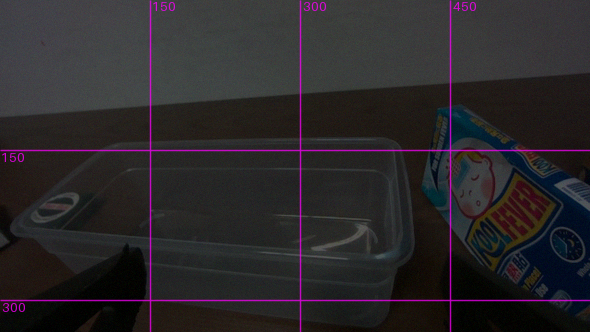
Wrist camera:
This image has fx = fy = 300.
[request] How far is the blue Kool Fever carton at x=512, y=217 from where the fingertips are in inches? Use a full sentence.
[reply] Distance from the claw tips to the blue Kool Fever carton at x=512, y=217 is estimated at 8.0in.
